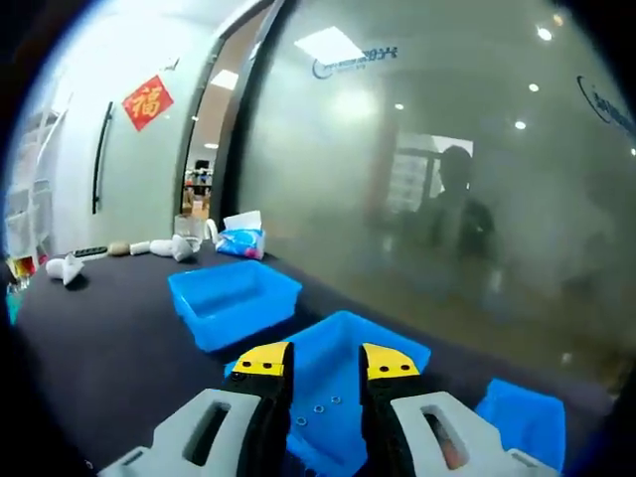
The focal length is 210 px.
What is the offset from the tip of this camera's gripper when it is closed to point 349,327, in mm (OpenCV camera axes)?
(14, 44, 111)

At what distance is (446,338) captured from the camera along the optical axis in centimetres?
29.5

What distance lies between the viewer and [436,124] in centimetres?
27.6

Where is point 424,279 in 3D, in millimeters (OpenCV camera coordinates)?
(163, 59, 325)

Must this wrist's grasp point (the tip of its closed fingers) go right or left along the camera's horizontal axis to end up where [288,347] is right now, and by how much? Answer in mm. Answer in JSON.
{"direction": "left", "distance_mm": 31}

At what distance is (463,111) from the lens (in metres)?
0.24

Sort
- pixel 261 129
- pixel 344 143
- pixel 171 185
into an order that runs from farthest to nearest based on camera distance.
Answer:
pixel 171 185
pixel 261 129
pixel 344 143

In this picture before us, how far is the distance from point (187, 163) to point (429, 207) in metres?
1.62

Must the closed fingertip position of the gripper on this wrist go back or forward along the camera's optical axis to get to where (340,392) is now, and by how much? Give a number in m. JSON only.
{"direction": "forward", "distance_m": 0.051}

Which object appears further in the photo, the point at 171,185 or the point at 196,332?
the point at 171,185

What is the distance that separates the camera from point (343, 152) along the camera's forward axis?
397 mm

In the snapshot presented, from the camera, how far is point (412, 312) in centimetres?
34.2

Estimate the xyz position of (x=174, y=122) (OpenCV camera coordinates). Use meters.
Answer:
(-1.103, -0.879, 1.015)

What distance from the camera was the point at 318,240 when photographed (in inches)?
18.16

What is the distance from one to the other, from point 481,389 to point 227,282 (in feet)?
1.35

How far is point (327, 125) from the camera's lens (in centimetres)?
41.2

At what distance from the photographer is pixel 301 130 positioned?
462mm

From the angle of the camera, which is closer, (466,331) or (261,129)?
(466,331)

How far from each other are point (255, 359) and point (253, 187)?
603mm

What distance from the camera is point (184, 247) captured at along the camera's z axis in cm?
39.3

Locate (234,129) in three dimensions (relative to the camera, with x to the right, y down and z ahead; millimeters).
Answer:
(-319, -393, 587)

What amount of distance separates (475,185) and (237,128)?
2.312ft

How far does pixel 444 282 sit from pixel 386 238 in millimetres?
129

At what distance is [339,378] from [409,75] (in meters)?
0.50

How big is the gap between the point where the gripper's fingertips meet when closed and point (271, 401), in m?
0.08

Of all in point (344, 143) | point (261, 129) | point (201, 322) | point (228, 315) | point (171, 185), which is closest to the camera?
point (201, 322)

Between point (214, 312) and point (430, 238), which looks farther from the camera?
point (430, 238)
